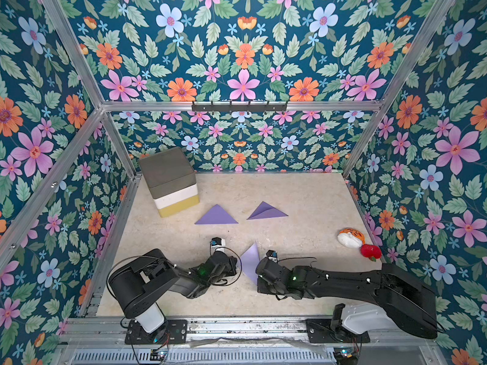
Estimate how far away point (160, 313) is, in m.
0.614
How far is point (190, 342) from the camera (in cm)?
73.3
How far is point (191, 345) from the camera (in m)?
0.723
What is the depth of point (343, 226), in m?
1.021
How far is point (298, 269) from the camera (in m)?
0.639
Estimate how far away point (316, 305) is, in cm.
81.1
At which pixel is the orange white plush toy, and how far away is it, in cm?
(349, 237), 90.8 cm
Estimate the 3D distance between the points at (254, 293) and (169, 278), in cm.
46.0
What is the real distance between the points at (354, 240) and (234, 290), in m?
0.524
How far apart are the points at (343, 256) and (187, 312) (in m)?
0.656
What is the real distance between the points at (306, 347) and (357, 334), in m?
0.176
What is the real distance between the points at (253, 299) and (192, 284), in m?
0.310
